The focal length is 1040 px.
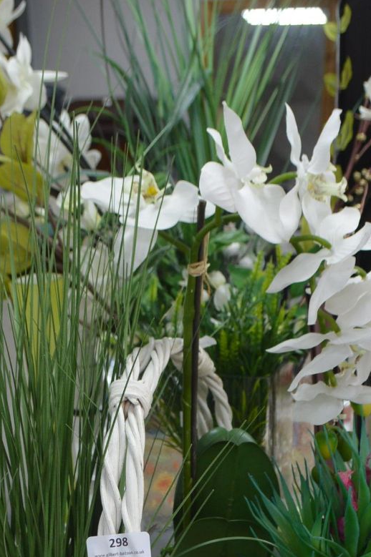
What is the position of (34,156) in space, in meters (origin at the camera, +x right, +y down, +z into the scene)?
(-0.12, -0.09, 0.84)

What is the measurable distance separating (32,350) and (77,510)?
0.11 metres

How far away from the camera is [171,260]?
3.67 ft

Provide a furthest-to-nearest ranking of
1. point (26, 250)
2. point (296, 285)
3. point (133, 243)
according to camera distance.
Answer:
point (296, 285)
point (26, 250)
point (133, 243)

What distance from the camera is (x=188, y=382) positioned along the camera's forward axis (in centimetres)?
80

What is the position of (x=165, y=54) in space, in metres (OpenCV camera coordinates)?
(-0.02, -0.24, 1.18)

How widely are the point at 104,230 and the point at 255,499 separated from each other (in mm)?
242

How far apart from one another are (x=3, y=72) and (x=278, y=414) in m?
0.40

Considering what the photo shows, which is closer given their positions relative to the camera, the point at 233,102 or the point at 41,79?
the point at 41,79

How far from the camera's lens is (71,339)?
0.64m

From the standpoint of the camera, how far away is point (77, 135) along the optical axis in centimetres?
78

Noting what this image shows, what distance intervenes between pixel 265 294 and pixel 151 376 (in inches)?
14.3

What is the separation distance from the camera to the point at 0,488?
0.66 meters

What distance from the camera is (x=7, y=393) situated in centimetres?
64

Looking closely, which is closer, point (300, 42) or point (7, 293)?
point (7, 293)

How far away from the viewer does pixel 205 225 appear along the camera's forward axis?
2.33ft

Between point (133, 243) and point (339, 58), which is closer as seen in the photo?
point (133, 243)

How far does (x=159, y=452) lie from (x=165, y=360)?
0.42 feet

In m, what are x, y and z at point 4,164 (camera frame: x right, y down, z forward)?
(-0.14, -0.09, 0.83)

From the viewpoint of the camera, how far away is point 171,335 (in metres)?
0.93

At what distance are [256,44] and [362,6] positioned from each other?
16.4ft

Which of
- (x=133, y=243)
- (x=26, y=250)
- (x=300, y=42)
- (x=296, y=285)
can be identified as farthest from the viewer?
(x=300, y=42)

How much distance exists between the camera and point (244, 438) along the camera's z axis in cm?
80
